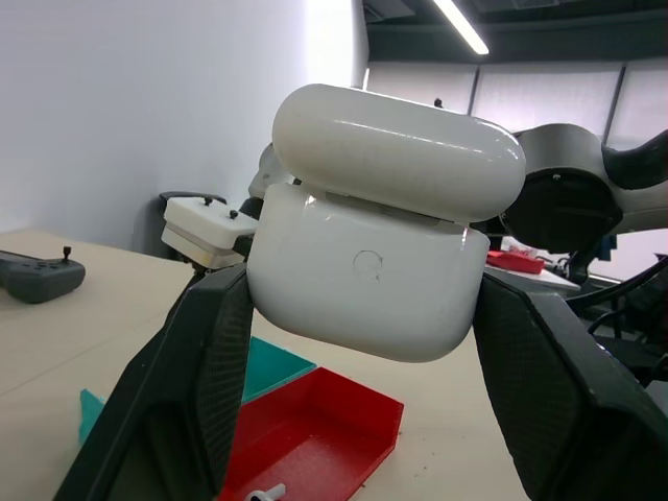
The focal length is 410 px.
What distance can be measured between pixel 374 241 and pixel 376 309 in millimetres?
14

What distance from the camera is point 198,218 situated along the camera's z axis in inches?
8.94

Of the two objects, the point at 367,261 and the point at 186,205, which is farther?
the point at 186,205

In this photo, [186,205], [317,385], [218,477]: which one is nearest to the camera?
[218,477]

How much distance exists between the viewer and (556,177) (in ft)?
0.87

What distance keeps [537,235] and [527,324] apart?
0.815 ft

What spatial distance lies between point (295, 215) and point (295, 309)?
0.066 feet

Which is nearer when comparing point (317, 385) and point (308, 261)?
point (308, 261)

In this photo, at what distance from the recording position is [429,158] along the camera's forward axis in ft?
0.26

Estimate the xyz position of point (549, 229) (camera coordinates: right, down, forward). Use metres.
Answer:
(0.151, -0.016, 0.288)

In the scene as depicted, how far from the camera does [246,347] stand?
0.294ft

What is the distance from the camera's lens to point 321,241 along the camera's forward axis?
3.45 inches

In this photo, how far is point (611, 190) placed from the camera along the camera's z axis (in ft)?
0.86

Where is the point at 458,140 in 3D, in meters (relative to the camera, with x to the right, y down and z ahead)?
(0.024, -0.021, 0.078)

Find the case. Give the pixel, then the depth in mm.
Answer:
(376, 272), 86 mm

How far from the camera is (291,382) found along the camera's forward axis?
1.068 ft

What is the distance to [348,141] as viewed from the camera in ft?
0.26

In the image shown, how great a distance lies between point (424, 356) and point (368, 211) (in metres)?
0.03
